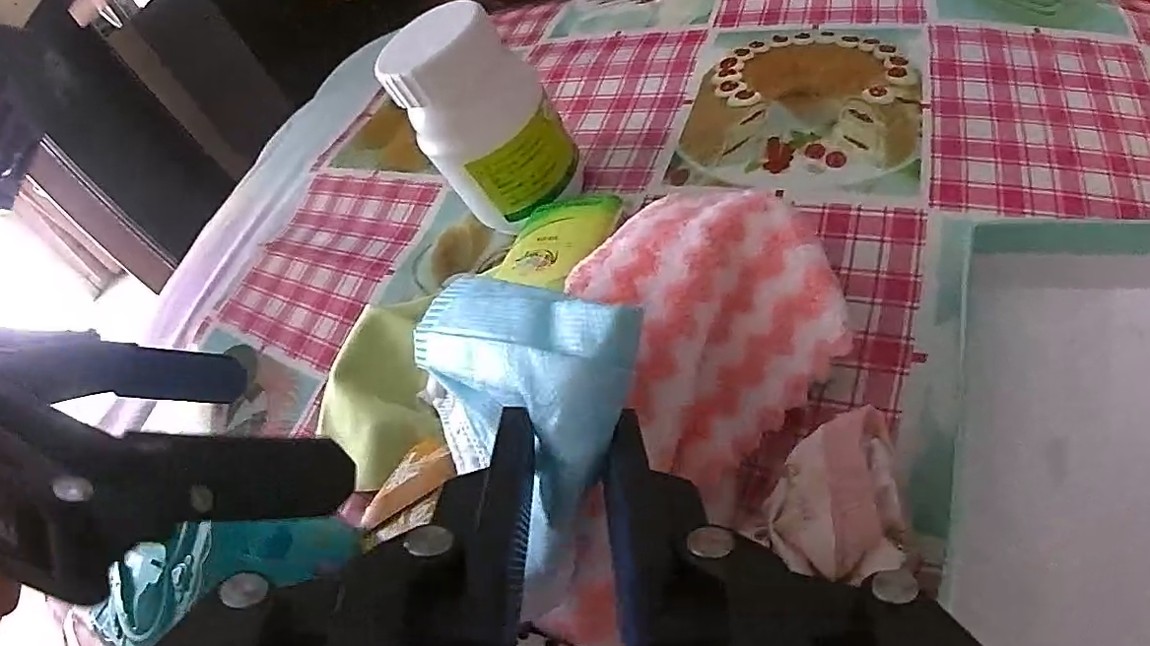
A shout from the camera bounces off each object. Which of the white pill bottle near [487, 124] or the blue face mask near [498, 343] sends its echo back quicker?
the blue face mask

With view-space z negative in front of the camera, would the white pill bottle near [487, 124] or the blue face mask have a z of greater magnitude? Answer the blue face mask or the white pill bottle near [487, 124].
the white pill bottle

